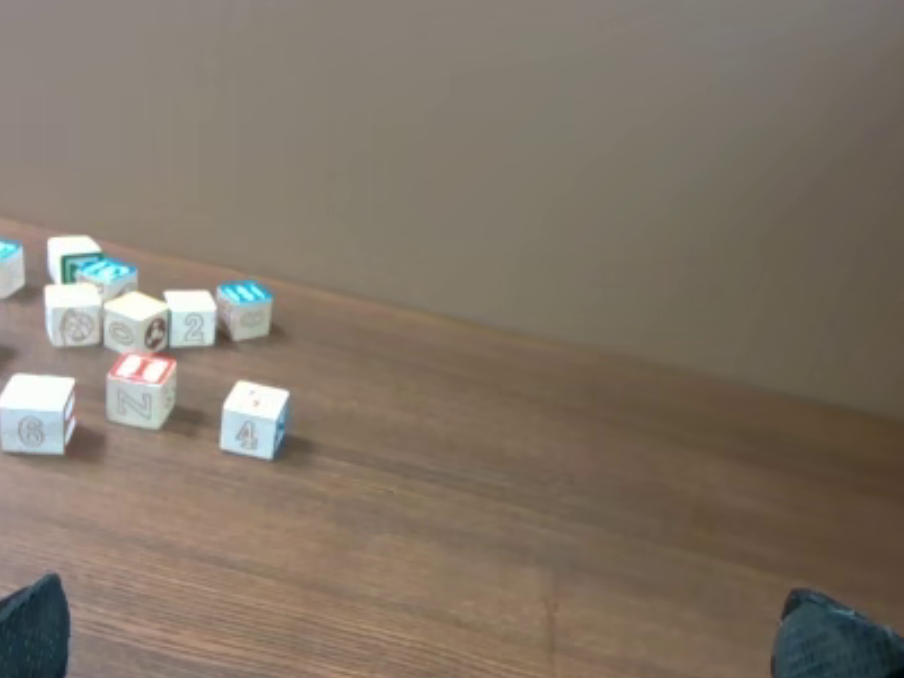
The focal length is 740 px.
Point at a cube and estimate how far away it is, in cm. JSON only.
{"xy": [35, 401], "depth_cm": 36.4}
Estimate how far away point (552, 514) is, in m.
0.42
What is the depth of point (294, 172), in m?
0.59
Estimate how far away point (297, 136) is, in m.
0.58
